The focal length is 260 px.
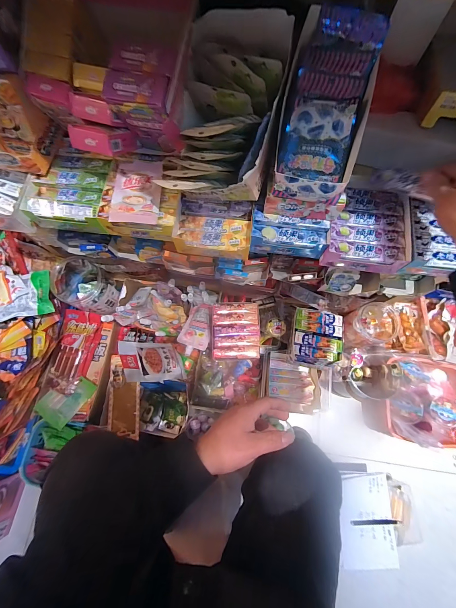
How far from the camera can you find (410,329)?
82.5 cm

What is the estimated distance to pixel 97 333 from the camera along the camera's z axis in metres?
0.780

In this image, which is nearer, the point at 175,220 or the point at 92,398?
the point at 175,220

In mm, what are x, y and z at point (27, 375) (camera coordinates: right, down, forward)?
(-546, 194, 712)

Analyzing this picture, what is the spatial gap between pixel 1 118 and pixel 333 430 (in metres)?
1.112

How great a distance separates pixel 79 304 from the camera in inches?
31.20

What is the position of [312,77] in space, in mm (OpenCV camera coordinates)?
(119, -319, 369)

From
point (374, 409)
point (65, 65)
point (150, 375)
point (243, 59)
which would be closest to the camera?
point (243, 59)

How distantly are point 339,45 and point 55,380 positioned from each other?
0.907 meters

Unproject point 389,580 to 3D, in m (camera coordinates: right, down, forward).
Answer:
(0.464, 0.797, 0.754)

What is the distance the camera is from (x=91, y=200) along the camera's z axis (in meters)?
0.467

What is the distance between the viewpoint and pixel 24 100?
1.275 ft

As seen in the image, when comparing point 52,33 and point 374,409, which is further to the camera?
point 374,409

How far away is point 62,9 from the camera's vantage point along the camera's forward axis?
1.197ft

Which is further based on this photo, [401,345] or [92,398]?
[401,345]

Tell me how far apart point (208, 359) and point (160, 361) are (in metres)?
0.141

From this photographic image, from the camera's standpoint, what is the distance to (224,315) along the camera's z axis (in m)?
0.731

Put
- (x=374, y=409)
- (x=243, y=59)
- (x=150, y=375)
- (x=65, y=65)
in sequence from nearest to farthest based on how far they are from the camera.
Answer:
(x=243, y=59), (x=65, y=65), (x=150, y=375), (x=374, y=409)

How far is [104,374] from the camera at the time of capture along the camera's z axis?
0.730 m

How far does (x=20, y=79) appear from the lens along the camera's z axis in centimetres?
36.9

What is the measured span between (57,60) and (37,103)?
0.222 feet

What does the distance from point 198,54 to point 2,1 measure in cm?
25.7

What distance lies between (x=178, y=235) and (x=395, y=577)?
1.107m
